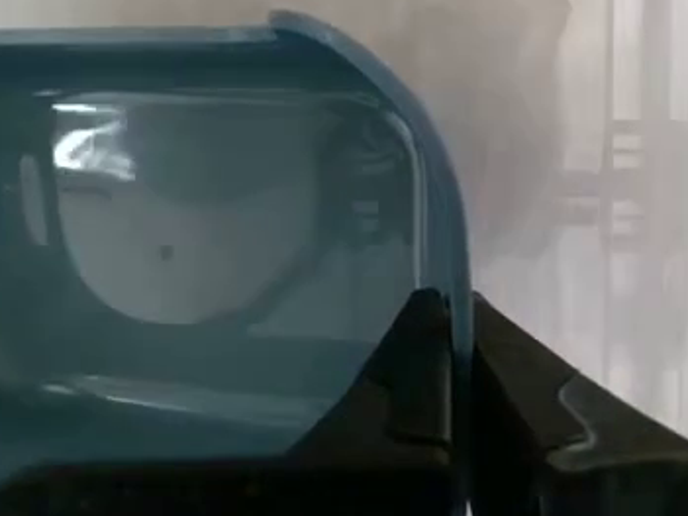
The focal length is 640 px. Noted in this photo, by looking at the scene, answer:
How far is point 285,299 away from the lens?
0.528 ft

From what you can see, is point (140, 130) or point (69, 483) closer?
point (69, 483)

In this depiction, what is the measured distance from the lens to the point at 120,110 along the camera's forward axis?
0.155 metres

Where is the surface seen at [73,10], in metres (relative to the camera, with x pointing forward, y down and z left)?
(0.156, -0.060, 0.065)

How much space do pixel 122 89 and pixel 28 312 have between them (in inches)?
2.60

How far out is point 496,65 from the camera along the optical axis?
143 millimetres

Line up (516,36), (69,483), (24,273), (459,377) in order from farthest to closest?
1. (24,273)
2. (516,36)
3. (459,377)
4. (69,483)

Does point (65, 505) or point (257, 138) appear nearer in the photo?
point (65, 505)

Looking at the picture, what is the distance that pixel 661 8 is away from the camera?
13.4 cm

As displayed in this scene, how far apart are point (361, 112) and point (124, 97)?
0.188 feet

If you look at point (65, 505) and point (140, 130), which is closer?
point (65, 505)

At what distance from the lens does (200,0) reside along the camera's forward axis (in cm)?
15.0

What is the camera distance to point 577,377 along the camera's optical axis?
0.075m

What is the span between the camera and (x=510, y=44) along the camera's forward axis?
0.142m

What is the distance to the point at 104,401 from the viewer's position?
177mm

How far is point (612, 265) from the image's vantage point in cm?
15.2

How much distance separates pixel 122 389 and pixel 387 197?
89mm

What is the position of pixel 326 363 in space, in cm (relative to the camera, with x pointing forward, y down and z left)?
(16.3, 2.6, 0.4)

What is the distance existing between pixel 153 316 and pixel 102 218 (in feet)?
0.092

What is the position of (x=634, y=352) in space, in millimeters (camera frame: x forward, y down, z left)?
(157, 24, -73)

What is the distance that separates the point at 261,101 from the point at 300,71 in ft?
0.040

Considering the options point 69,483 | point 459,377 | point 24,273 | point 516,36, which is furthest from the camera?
point 24,273
